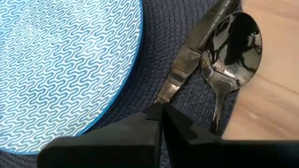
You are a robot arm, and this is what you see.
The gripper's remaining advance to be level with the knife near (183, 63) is 2.5cm.
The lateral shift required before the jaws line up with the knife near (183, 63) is 1.7cm to the right.
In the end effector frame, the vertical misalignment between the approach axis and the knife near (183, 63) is 2.9cm up.
